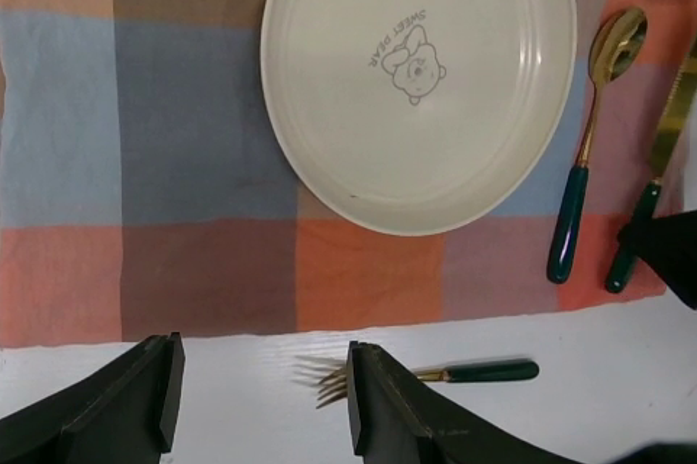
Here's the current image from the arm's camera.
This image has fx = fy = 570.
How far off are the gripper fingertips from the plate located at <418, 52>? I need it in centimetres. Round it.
About 25 centimetres
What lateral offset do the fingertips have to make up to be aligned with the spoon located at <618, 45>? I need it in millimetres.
220 millimetres to the right
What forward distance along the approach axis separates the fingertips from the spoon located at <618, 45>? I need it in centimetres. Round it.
About 27 centimetres
